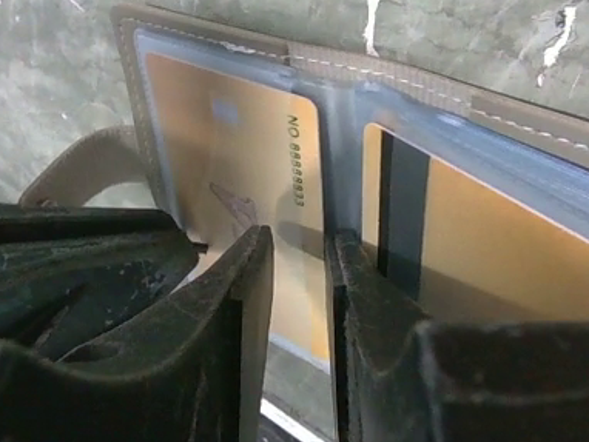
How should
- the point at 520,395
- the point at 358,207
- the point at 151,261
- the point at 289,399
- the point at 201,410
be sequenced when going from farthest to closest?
the point at 289,399 → the point at 151,261 → the point at 358,207 → the point at 201,410 → the point at 520,395

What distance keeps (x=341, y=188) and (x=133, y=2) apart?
0.254 ft

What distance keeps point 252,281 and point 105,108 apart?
0.099 m

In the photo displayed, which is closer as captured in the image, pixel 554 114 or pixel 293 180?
pixel 554 114

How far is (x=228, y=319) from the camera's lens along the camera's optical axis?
10.7cm

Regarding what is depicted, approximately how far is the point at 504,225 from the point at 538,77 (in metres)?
0.026

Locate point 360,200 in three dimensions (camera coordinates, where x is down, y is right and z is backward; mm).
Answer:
(-5, 14, -133)

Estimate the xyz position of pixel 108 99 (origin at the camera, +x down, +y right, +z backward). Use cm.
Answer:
(-3.9, -5.9, -19.2)

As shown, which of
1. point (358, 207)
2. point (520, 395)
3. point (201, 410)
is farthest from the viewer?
point (358, 207)

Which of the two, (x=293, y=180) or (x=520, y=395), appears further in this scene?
(x=293, y=180)

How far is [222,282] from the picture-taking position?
0.360 feet

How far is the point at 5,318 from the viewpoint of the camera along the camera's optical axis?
0.458 ft

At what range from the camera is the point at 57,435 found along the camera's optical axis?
0.049m

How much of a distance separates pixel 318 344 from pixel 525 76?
0.102 m

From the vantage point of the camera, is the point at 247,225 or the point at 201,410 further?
the point at 247,225

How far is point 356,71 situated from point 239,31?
1.33 inches

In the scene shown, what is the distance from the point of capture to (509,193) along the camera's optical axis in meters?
0.103

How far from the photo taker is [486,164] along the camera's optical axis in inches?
4.14

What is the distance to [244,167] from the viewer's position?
0.506ft

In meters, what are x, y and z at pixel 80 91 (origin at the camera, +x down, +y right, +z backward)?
(-0.043, -0.071, -0.201)

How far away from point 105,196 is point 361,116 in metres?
0.130

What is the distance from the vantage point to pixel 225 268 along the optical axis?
0.387 ft

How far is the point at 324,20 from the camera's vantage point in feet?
0.401
